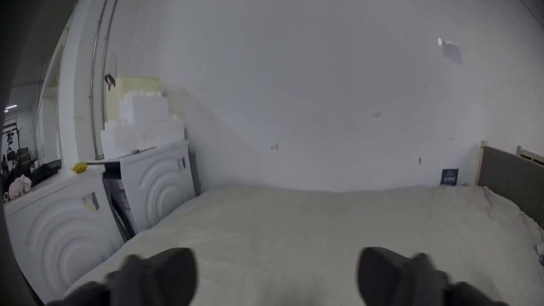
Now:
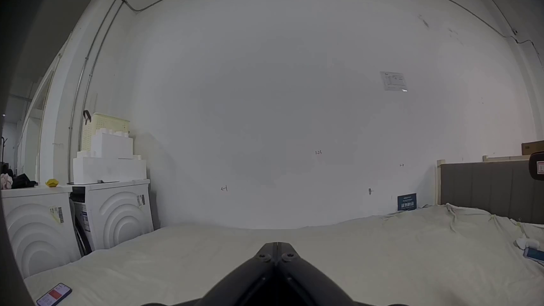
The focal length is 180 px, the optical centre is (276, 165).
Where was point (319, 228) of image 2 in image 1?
[372, 194]
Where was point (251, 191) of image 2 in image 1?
[304, 151]
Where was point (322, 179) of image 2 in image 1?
[378, 143]
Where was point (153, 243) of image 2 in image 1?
[204, 213]
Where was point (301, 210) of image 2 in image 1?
[354, 173]
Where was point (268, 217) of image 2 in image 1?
[320, 178]
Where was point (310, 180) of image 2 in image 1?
[365, 143]
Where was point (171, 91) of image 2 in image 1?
[206, 43]
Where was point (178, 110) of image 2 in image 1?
[216, 62]
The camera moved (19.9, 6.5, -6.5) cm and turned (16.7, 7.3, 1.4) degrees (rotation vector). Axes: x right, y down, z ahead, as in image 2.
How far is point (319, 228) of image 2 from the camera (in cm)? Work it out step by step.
Same point in image 1: (372, 194)
Lens distortion: too large to triangulate
Depth ≈ 100.0 cm
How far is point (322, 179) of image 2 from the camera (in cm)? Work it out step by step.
Same point in image 1: (378, 143)
Lens distortion: too large to triangulate
Depth ≈ 113.5 cm
